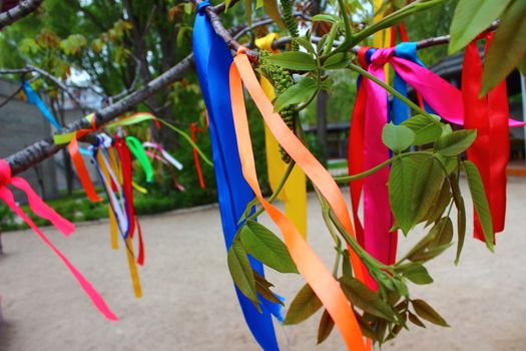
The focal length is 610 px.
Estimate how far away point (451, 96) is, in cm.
85.1
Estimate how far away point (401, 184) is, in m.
0.568
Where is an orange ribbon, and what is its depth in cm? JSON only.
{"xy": [81, 161], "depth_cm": 140.7}
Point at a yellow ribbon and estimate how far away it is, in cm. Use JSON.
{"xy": [278, 165], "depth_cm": 103.4}
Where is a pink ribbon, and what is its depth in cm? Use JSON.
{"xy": [381, 153], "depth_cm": 85.7}
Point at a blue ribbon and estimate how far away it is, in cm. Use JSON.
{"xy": [402, 85], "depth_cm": 95.3}
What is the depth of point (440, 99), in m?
0.848
